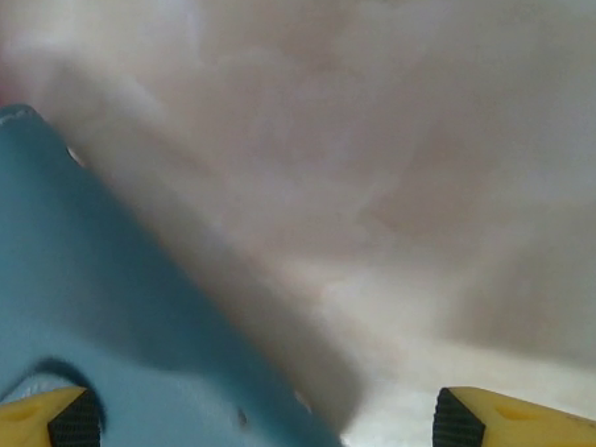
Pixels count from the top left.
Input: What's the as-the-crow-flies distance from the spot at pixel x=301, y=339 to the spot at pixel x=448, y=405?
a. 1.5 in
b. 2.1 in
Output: a
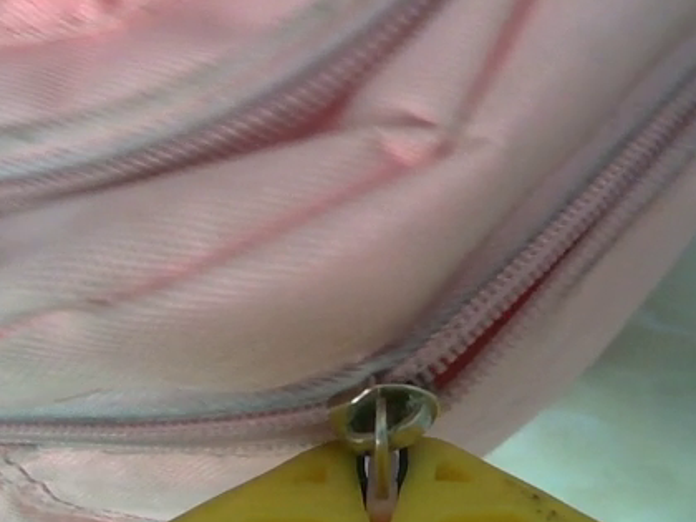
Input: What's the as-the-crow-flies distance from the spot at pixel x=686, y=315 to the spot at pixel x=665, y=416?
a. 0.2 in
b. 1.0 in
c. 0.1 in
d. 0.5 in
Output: b
